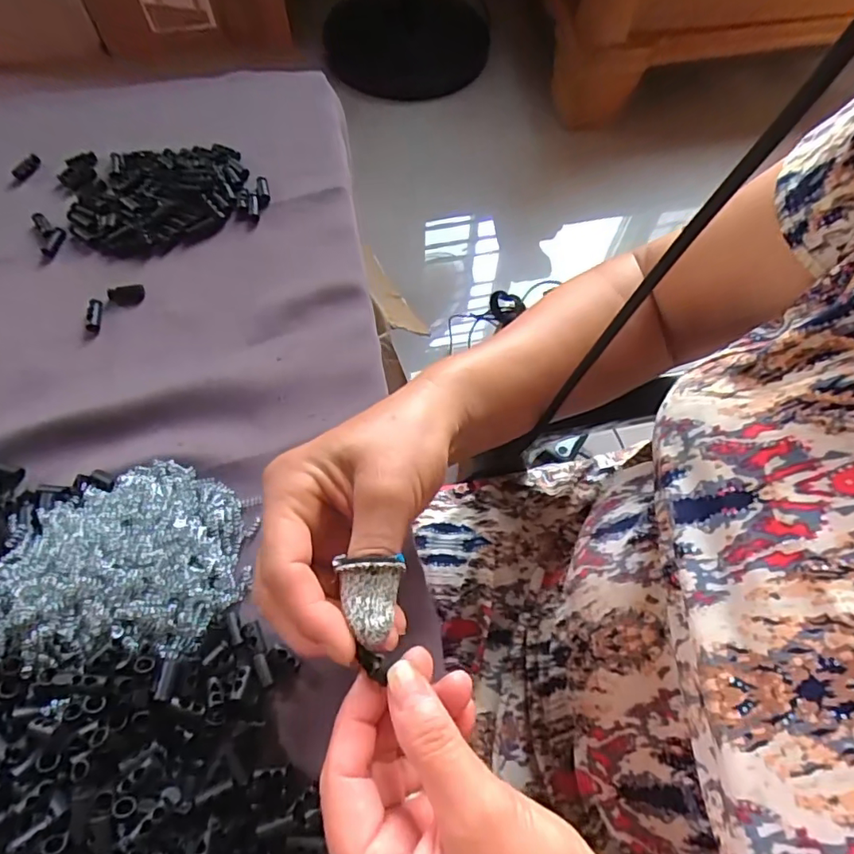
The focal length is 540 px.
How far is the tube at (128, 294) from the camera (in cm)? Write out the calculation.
Edges: (107, 298), (145, 294)
Real size ~ 2.8 cm
Apparent size = sqrt((145 - 107)**2 + (298 - 294)**2) = 38 px
Distance from the camera = focal length * real size / apparent size = 540 * 2.8 / 38 = 39.8 cm
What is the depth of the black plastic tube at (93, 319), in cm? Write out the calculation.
Edges: (97, 298), (90, 335)
Real size ~ 2.7 cm
Apparent size = sqrt((97 - 90)**2 + (335 - 298)**2) = 38 px
Distance from the camera = focal length * real size / apparent size = 540 * 2.7 / 38 = 38.4 cm
